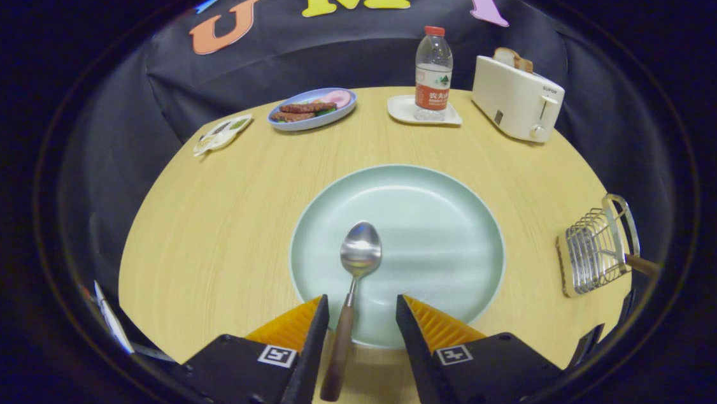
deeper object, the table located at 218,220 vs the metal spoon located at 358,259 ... the table
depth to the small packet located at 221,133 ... 41.9 cm
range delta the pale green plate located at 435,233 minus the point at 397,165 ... -3.5 cm
